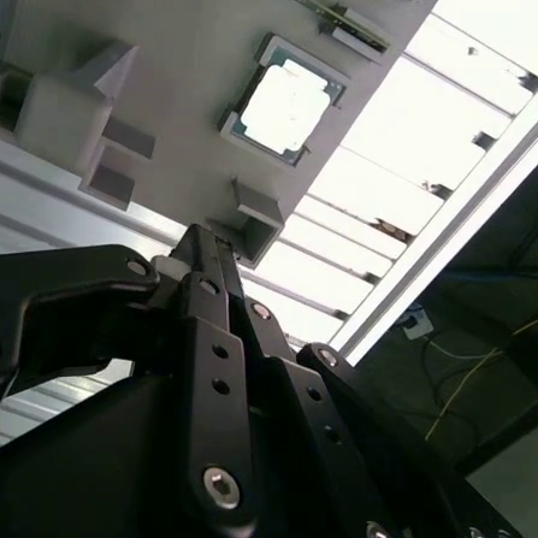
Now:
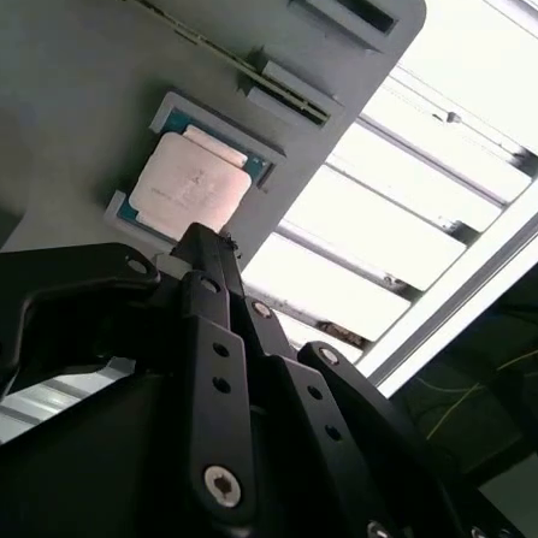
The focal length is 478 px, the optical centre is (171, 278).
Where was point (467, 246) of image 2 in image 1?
[486, 151]
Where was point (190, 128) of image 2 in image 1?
[288, 61]
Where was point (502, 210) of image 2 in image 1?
[511, 120]
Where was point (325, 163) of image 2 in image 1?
[380, 89]
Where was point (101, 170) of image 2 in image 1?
[217, 99]
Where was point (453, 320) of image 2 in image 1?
[477, 214]
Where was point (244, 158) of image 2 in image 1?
[325, 83]
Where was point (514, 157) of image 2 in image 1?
[519, 79]
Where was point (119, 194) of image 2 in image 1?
[233, 114]
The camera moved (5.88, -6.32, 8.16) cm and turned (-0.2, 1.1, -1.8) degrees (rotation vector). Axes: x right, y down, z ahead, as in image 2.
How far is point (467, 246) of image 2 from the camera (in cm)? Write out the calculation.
Match in image 1: (486, 151)
Lens distortion: small
Without the rotation = (486, 151) rotated by (0.2, -1.1, 1.8) degrees = (477, 161)
Shift in y = 161 − 246 = -85 px
Pixels from centre = 161 − 278 = -117 px
Depth = (focal length × move down − pixels from centre × move ahead) / shift = (478 × (-6.32) − (-117) × 8.16) / (-85) = (-3020.96 − (-954.72)) / (-85) = -2066.24 / (-85) = 24.3 cm
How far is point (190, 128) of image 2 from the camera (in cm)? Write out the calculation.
Match in image 1: (288, 61)
Lens distortion: small
Without the rotation = (288, 61) rotated by (0.2, -1.1, 1.8) degrees = (285, 64)
Shift in x = 285 − 190 = 95 px
Pixels from centre = 285 − 171 = 114 px
Depth = (focal length × move right − pixels from centre × move ahead) / shift = (478 × 5.88 − 114 × 8.16) / 95 = (2810.64 − 930.24) / 95 = 1880.4 / 95 = 19.8 cm
